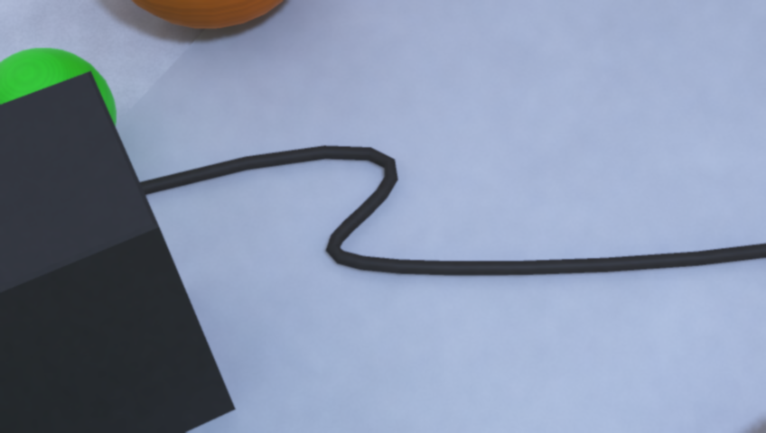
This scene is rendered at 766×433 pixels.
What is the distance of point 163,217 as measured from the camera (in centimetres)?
30.1

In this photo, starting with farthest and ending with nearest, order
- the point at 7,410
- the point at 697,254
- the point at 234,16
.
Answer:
1. the point at 234,16
2. the point at 697,254
3. the point at 7,410

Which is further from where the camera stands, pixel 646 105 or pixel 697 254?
pixel 646 105

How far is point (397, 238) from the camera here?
296mm

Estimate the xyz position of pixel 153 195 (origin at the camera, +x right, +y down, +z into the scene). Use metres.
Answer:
(-0.070, -0.007, 0.306)

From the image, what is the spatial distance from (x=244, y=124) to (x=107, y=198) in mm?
134

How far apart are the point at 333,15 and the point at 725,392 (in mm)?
176

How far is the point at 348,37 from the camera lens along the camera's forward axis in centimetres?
33.7

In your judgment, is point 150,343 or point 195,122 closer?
point 150,343

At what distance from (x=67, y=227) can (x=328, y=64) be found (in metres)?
0.161

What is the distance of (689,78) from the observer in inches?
12.80

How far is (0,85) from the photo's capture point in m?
0.280

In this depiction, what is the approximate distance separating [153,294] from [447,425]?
3.90 inches

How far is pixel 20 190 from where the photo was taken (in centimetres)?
18.8

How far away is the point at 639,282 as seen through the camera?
0.943 feet

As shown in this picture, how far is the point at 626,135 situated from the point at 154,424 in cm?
16.7

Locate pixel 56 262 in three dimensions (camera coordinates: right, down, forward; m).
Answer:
(-0.059, 0.008, 0.180)

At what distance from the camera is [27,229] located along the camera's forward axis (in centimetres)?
18.4

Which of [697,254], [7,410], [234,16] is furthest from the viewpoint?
[234,16]

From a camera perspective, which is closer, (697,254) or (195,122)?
(697,254)

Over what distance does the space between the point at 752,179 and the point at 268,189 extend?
0.148 meters

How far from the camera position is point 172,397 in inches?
9.65

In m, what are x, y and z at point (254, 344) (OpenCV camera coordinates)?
(-0.036, 0.036, 0.280)
